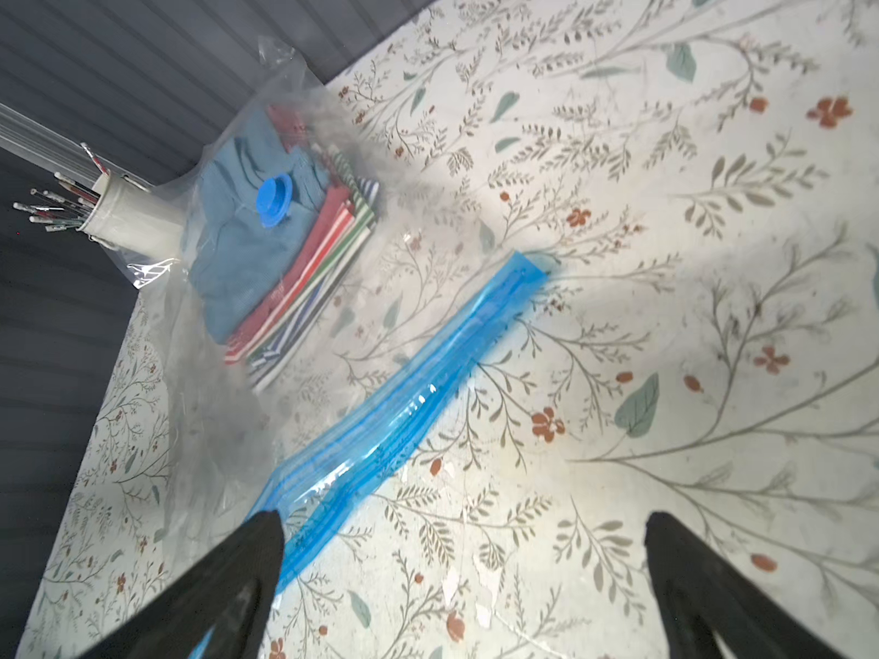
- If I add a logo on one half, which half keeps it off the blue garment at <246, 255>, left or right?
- Right.
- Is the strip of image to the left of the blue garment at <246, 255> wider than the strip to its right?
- No.
